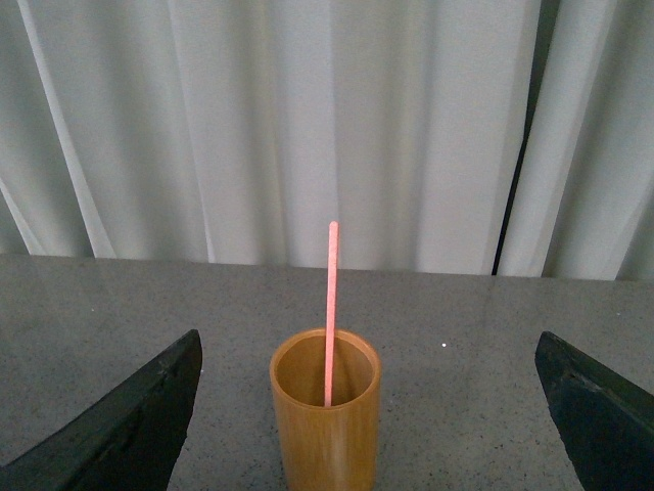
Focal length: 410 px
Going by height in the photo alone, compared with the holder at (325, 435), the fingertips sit higher.
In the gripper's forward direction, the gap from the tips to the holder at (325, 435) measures 4 in.
